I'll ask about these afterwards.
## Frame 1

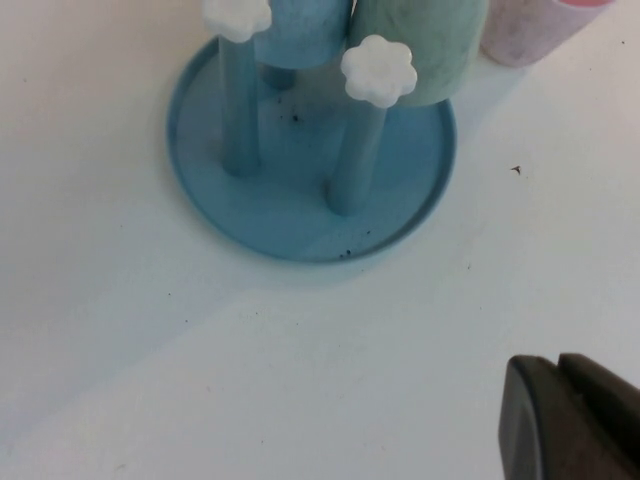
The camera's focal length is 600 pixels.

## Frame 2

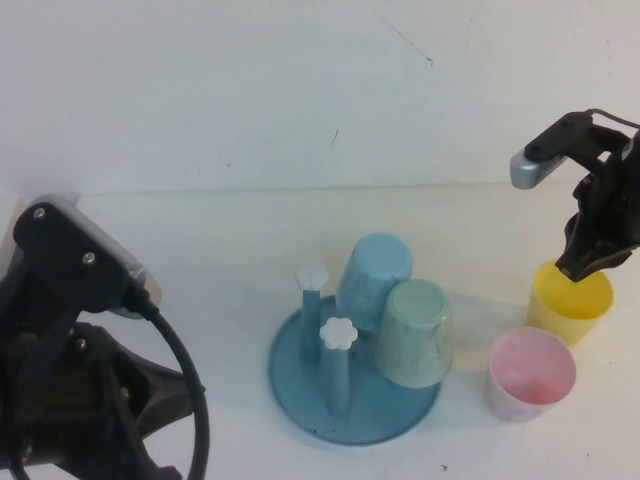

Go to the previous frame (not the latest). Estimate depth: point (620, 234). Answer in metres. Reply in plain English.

0.391 m from the camera.

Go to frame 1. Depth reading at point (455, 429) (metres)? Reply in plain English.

Point (455, 429) sits about 0.344 m away.

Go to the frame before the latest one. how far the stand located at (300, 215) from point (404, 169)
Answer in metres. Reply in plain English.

Just about 0.076 m.

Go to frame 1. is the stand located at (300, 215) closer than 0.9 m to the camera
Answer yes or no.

yes

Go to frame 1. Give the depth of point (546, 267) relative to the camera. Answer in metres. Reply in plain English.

Looks like 0.380 m.

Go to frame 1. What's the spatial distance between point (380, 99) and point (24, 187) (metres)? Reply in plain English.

It comes to 0.248 m.

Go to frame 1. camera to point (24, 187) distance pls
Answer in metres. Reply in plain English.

Around 0.379 m.

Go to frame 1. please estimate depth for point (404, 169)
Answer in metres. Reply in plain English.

0.394 m or so.

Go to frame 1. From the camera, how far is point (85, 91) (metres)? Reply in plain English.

The depth is 0.404 m.

